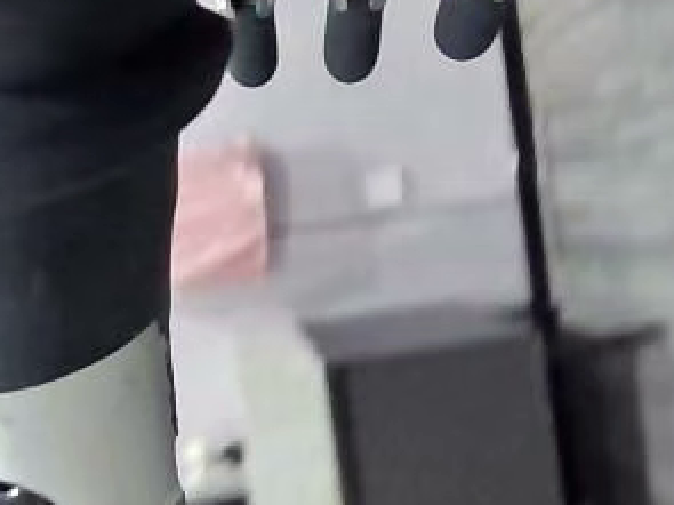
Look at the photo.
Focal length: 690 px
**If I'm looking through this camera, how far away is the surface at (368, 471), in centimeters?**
110 cm

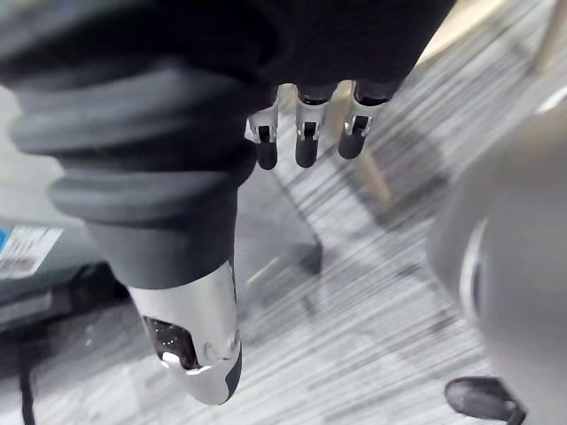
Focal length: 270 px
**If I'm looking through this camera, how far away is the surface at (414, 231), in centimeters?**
56 cm

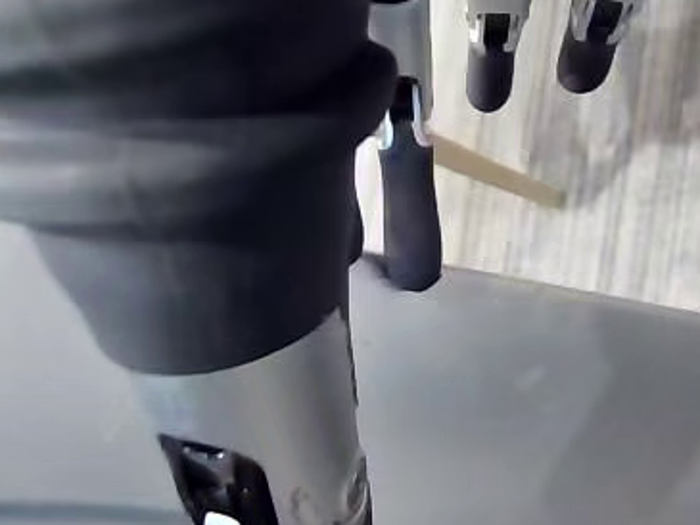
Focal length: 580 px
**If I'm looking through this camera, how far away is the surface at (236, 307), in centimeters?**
6 cm

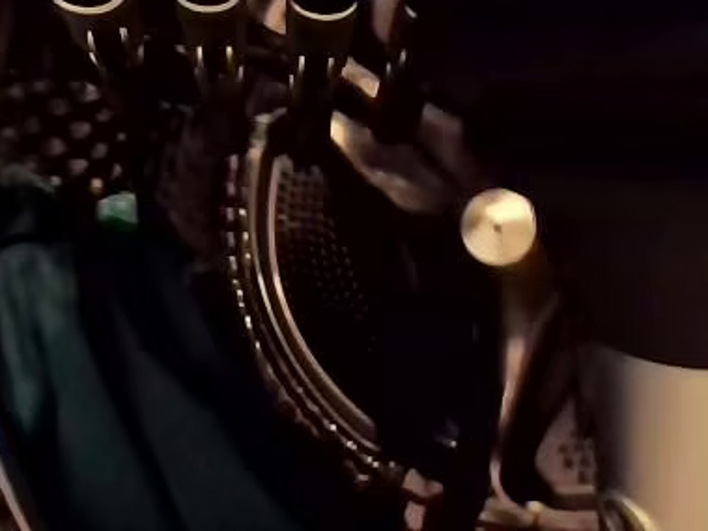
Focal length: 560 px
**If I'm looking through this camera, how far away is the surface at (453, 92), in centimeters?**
8 cm

